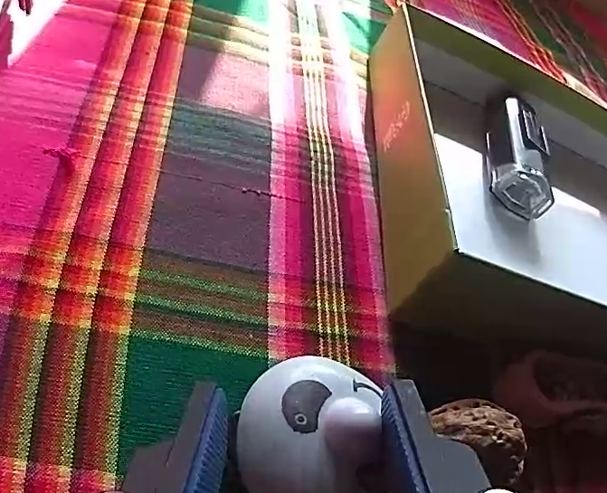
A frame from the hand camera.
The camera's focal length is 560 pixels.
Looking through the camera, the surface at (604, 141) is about 284mm away.
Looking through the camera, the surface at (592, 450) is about 172mm away.
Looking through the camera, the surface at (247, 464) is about 118mm away.
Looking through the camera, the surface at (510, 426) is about 129mm away.
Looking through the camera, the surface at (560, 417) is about 155mm away.
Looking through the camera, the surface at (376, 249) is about 186mm away.
